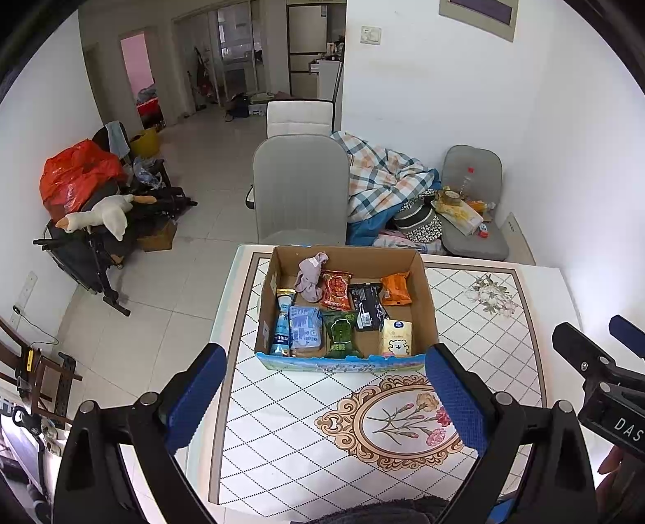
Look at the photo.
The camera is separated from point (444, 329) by 21.3 inches.
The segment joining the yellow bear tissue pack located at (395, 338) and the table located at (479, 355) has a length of 9.7 inches.
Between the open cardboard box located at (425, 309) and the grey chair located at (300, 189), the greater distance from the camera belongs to the grey chair.
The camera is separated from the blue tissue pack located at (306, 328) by 19.5 inches.
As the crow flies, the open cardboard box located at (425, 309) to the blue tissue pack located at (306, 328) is 9.8 inches.
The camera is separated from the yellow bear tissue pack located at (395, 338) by 18.5 inches.
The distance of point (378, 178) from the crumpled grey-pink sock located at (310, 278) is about 30.3 inches.
